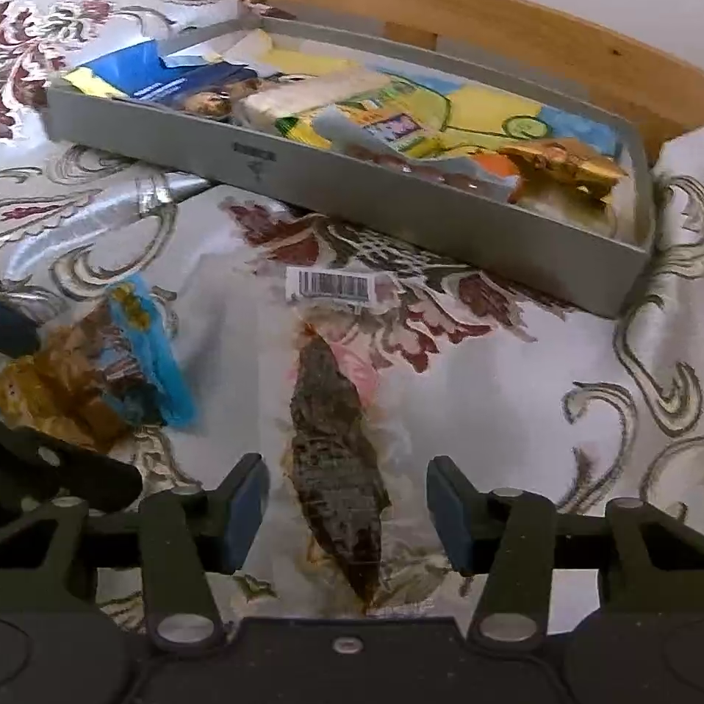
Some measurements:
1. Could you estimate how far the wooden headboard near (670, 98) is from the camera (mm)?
364 mm.
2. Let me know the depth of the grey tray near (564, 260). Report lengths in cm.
21.6 cm.
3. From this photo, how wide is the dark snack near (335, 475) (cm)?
Something like 2.3 cm.
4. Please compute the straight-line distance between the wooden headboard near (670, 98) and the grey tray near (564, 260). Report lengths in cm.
~28.1 cm
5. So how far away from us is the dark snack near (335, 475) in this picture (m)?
Depth: 0.141 m.
